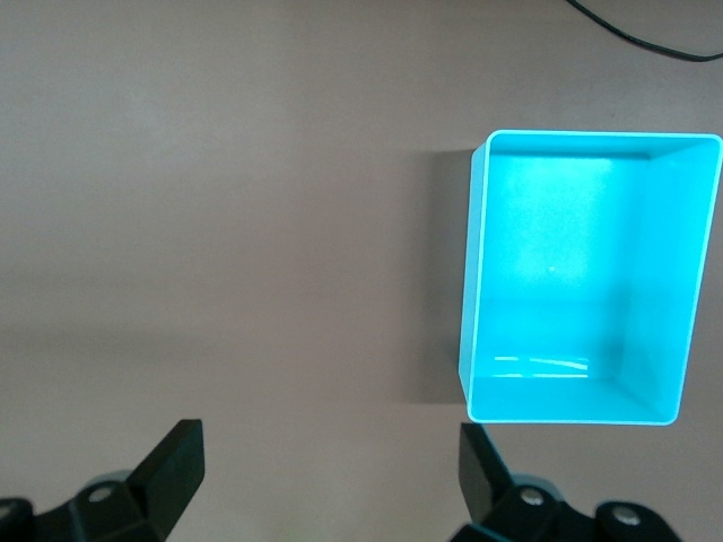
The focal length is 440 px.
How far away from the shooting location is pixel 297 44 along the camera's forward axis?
0.51 m

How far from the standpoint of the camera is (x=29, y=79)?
520 mm

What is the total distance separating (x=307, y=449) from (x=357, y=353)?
160mm

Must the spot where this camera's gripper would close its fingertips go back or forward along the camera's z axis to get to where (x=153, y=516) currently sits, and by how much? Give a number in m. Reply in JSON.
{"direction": "back", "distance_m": 0.049}

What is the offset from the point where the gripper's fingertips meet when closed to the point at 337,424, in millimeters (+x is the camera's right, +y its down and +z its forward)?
(-27, 150, 442)

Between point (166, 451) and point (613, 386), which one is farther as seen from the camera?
point (613, 386)

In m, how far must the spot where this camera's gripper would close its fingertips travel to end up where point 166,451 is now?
0.06

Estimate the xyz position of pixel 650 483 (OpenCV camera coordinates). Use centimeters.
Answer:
(41.0, 30.3, 62.0)

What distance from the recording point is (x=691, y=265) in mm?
470

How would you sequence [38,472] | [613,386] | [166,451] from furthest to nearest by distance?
[38,472] → [613,386] → [166,451]

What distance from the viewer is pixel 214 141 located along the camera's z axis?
0.53 meters

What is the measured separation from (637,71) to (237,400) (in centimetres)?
65.5

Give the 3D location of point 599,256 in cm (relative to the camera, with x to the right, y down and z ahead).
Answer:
(30.2, -2.0, 55.8)

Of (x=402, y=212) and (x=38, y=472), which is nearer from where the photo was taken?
(x=402, y=212)

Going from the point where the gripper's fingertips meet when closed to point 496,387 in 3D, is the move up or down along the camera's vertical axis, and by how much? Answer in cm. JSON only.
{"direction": "down", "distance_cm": 8.9}

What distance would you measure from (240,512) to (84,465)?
0.23m

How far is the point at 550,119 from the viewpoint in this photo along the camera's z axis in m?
0.53

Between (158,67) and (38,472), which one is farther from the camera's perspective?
(38,472)

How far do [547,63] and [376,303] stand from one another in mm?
356

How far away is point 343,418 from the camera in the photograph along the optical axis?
23.81 inches

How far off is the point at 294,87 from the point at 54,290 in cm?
40.9

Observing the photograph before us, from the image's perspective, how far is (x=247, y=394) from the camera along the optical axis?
598 millimetres

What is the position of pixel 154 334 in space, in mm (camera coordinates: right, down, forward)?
(-281, 83, 582)

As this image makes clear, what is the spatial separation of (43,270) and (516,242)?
0.61 m

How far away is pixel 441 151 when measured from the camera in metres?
0.54

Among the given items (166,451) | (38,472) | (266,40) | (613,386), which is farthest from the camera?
(38,472)

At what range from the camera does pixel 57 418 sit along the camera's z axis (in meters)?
0.61
